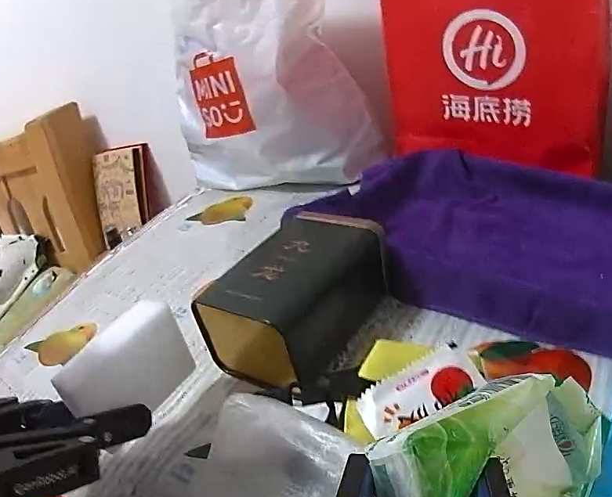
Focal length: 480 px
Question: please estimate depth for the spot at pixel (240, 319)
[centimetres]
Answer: I'd estimate 27.9 centimetres.

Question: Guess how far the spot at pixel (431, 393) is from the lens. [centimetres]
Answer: It's about 21.0 centimetres away.

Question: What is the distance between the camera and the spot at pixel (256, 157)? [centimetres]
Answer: The camera is 55.2 centimetres from the spot at pixel (256, 157).

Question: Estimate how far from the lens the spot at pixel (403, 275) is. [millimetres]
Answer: Close to 345 millimetres.

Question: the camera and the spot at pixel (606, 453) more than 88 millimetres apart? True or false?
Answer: true

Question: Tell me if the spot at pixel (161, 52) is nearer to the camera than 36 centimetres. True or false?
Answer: false

